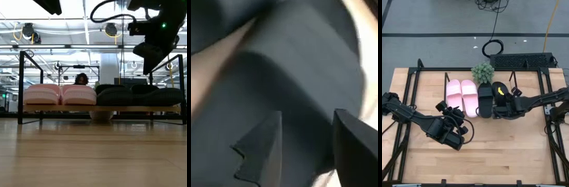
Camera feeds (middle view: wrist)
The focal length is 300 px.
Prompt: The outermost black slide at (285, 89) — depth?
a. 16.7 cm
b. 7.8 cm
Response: a

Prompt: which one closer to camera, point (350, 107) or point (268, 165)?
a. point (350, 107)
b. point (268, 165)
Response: b

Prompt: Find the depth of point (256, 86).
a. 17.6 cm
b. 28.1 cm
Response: a

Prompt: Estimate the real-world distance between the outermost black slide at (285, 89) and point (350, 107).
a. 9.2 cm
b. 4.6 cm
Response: b

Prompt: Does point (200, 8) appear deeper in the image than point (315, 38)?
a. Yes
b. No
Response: b

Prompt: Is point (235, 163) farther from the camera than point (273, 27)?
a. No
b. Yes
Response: a

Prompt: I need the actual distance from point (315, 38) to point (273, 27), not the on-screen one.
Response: 3.3 cm

